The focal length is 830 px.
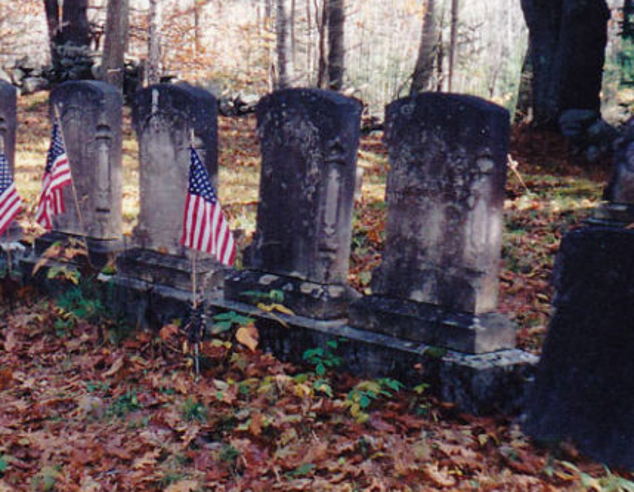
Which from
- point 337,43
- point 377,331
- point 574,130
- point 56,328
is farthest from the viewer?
point 337,43

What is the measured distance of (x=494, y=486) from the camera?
4.12m

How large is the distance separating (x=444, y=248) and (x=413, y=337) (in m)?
0.62

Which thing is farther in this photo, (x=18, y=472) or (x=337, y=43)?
(x=337, y=43)

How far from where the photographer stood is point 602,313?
452 cm

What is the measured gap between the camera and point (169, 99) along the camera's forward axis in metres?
6.89

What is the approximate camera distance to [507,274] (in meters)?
8.21

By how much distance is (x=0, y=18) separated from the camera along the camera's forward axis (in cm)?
2706

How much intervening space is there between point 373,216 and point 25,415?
5963 millimetres

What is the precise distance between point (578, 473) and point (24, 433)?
311 cm

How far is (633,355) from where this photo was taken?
4.36m

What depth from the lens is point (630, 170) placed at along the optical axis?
9.61 meters

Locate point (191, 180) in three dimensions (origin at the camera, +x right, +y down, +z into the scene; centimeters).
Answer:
(-90, -47, 591)

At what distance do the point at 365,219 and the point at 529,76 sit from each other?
377 inches

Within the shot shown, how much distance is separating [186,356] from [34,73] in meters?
20.3

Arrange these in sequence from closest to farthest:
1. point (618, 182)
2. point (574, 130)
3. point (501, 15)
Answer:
1. point (618, 182)
2. point (574, 130)
3. point (501, 15)

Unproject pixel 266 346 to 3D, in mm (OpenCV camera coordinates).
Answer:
(-366, 727, 6127)

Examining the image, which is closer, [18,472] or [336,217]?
[18,472]

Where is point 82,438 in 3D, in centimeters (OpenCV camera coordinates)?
(-137, 112, 495)

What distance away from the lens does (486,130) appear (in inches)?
204

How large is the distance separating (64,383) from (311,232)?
2032 mm

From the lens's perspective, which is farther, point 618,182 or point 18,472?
point 618,182

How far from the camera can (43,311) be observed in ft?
24.0
